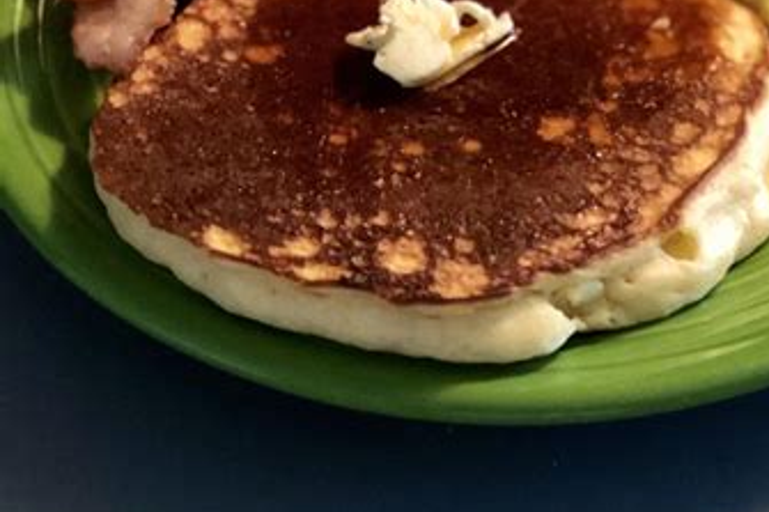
Q: Measure the pancake @ (457, 164) to the pat of butter @ (428, 35), straight line. Reply in plain English.
A: Around 31 mm.
Q: What is the distance between the camera and the spot at (552, 336)? Reply in plain English.
A: Estimated at 506 mm.
Q: Given 380 mm, is the pancake nearer the camera than that? Reply YES or NO.
A: NO
Q: How far into the scene is the pat of butter, counting from the camera? Reply in plain English.
A: Estimated at 539 mm.
Q: The spot at (171, 109) is less than 300 mm from camera, true? Reply YES or NO.
A: NO
Q: how far is the spot at (552, 336) from the spot at (272, 462) in real life
Reply in plain English.
A: The distance is about 68 mm.
